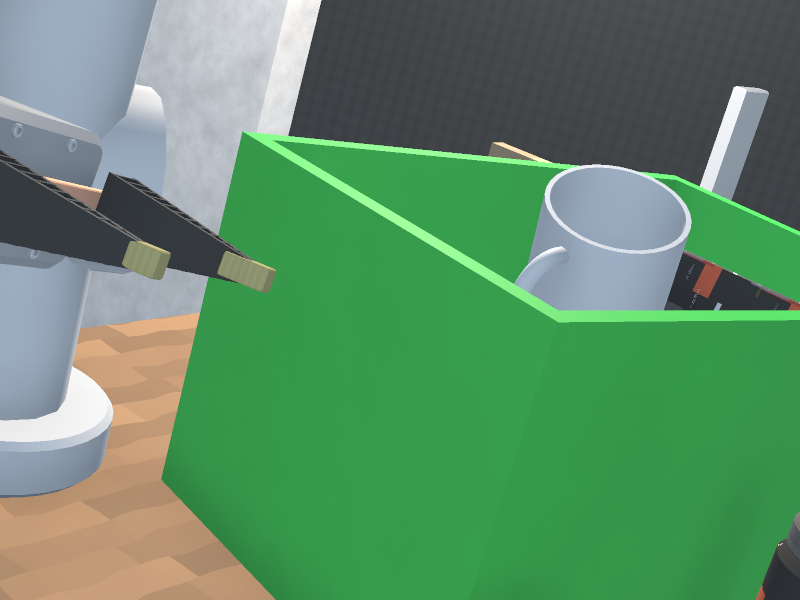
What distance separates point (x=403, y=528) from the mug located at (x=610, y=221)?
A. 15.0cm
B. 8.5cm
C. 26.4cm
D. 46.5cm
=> C. 26.4cm
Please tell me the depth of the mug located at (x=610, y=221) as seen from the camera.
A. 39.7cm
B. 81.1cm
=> B. 81.1cm
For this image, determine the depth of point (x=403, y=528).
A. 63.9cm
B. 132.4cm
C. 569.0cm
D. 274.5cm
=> A. 63.9cm
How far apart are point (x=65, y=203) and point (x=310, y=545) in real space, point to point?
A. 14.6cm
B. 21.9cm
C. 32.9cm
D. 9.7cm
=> C. 32.9cm
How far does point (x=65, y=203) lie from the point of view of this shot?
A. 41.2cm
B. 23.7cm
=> A. 41.2cm
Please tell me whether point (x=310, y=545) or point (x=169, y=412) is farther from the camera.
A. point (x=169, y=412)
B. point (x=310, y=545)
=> A. point (x=169, y=412)
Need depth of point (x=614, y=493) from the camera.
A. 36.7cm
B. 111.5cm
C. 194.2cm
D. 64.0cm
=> D. 64.0cm
